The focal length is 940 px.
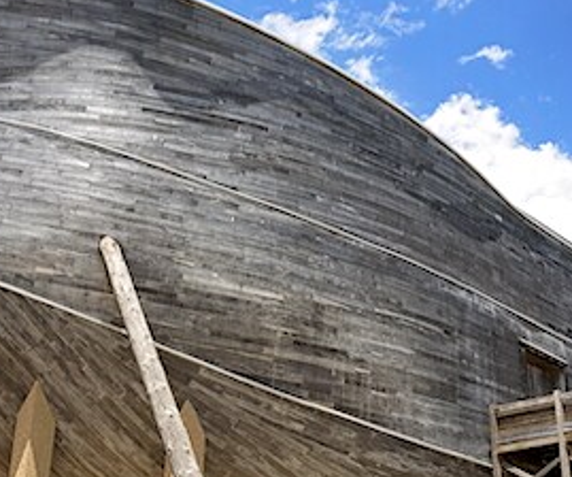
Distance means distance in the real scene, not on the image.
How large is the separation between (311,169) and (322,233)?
1270 mm

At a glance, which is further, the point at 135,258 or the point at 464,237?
the point at 464,237

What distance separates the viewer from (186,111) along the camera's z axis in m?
16.7

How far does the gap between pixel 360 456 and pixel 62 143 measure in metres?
7.51

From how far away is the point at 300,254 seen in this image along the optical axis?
660 inches

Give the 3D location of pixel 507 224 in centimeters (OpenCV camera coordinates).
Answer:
(511, -32, 2128)

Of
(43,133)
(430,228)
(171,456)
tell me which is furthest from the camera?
(430,228)

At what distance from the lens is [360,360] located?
16.9 meters

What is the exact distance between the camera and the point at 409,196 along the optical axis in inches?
747

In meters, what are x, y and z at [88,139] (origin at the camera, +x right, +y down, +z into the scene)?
(-3.26, -1.64, 15.93)

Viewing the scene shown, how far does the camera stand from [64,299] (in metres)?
15.1

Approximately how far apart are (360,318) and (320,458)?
2619 mm

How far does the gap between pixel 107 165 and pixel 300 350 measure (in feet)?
14.9

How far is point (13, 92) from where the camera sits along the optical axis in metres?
16.2

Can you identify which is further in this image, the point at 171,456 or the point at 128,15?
the point at 128,15

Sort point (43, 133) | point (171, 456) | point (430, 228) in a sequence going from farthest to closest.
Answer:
point (430, 228) > point (43, 133) > point (171, 456)

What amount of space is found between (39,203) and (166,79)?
125 inches

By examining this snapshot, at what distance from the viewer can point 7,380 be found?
15.5 meters

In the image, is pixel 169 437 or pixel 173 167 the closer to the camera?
pixel 169 437

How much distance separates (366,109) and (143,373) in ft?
25.2

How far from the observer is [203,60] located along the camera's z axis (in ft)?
56.2

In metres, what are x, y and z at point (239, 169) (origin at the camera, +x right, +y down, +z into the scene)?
(-0.82, -1.22, 16.78)

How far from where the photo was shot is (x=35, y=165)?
15633 millimetres
